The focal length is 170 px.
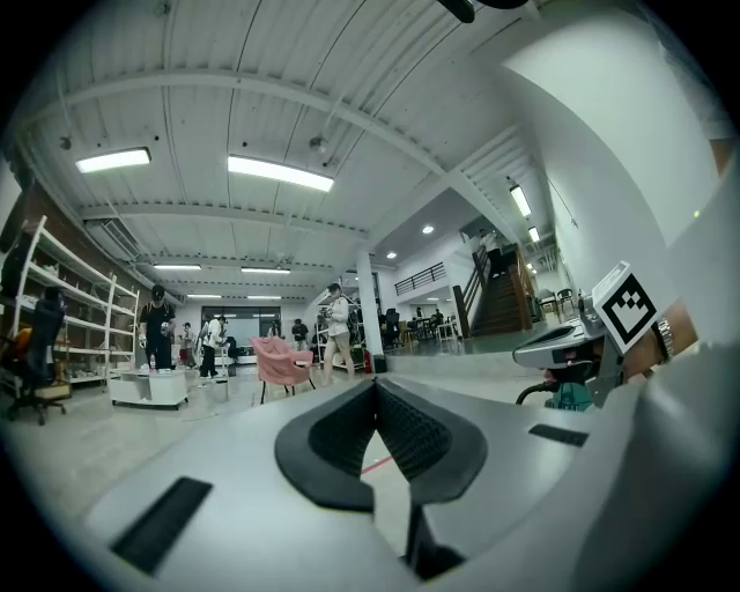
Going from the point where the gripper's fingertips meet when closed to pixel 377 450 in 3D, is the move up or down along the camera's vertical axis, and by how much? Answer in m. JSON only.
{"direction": "down", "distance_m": 0.911}

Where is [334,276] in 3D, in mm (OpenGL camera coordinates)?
(-1175, 528, -5380)

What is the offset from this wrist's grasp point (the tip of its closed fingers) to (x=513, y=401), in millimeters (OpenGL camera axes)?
(1109, -801, -904)

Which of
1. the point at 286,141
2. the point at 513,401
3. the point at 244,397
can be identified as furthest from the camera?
the point at 244,397

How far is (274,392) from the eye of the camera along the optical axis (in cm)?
220.1

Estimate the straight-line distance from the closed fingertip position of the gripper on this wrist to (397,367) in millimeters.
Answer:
3233

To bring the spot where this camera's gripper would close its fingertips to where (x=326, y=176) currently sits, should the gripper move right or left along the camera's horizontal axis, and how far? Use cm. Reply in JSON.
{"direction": "left", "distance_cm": 53.1}

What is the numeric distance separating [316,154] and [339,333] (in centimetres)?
238.6

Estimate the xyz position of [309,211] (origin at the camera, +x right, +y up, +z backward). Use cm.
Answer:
(-110.0, 145.2, -278.9)

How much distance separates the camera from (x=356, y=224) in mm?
3411

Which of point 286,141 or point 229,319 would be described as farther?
point 229,319

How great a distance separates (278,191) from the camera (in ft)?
7.29

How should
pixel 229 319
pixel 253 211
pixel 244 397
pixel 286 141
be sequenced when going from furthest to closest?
pixel 229 319
pixel 253 211
pixel 244 397
pixel 286 141

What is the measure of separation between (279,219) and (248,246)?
1.43m

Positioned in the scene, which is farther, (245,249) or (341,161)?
(245,249)

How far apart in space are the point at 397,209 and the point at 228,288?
515.5cm

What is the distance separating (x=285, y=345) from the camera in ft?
7.92

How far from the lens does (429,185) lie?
2.33 m

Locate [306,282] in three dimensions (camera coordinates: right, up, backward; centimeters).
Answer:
(-214.6, 36.3, -552.8)

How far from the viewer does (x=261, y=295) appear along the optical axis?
475.4 cm

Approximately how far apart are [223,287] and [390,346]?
17.448 feet

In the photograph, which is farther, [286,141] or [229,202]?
[229,202]

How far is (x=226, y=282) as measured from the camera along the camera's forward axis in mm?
4399

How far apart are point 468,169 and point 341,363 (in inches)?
171.39

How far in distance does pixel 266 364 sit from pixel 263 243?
278.7 centimetres

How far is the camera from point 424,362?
2531mm

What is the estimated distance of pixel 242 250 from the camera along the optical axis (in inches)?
136.30
